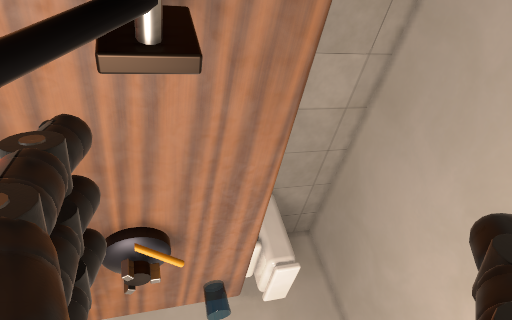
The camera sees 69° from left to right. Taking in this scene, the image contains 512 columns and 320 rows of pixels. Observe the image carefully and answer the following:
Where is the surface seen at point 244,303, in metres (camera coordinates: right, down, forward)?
(-0.069, 0.861, 2.230)

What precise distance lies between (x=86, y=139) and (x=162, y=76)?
446 millimetres

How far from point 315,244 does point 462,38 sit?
5.454 feet

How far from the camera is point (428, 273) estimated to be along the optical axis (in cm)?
155.9

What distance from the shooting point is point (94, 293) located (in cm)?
95.0

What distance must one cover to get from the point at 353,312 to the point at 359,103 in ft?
3.960

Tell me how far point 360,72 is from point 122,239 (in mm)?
1347

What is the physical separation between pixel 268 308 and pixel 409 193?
1126mm

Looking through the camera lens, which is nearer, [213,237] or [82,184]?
[82,184]

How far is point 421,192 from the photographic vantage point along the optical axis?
156.8 cm

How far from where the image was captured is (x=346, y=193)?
84.76 inches

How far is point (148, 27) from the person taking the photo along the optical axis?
0.351 meters

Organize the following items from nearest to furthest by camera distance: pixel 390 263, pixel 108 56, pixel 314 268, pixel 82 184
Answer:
1. pixel 82 184
2. pixel 108 56
3. pixel 390 263
4. pixel 314 268

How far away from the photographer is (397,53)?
1658 millimetres

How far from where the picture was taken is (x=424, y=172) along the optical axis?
1544 mm

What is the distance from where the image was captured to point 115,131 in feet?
1.953

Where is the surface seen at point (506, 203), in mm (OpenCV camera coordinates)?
(810, 141, 1202)

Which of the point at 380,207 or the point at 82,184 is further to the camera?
the point at 380,207

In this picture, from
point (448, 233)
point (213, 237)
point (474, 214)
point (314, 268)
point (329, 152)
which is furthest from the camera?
point (314, 268)

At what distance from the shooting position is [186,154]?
2.204ft

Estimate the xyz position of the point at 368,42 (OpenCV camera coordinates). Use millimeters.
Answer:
(487, -509, 1611)

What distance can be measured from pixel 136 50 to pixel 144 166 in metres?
0.347
